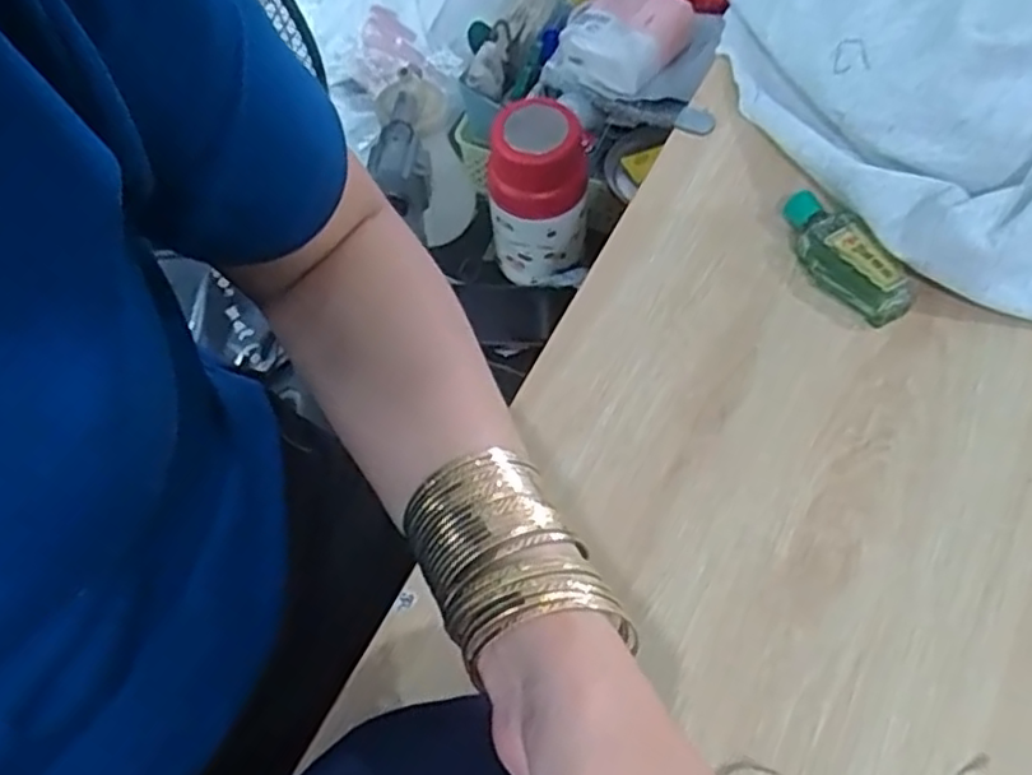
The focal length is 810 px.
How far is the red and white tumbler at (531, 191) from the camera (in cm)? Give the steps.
Edges: (537, 97), (537, 284)
True size: about 18.8 cm
Size in the image = 284 - 97 = 187 px
Depth = focal length * true size / size in the image = 810 * 18.8 / 187 = 81.4 cm
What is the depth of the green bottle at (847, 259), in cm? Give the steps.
Edges: (789, 196), (900, 317)
True size: about 8.9 cm
Size in the image = sqrt((900 - 789)^2 + (317 - 196)^2) = 164 px
Depth = focal length * true size / size in the image = 810 * 8.9 / 164 = 44.0 cm
